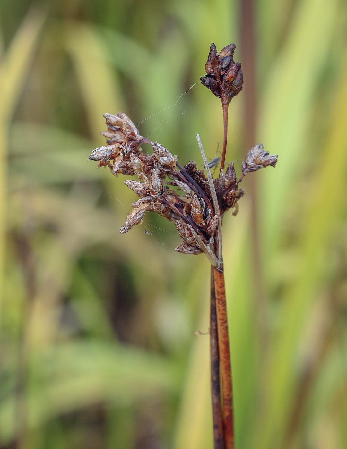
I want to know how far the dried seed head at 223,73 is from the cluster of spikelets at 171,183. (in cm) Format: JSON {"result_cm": 2.5}
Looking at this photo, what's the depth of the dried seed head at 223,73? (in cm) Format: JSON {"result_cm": 11.1}
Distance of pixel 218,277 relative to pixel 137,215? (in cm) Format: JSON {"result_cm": 2.3}
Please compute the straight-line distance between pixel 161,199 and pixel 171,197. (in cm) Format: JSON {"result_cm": 0.2}
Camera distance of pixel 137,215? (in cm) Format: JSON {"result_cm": 11.3}
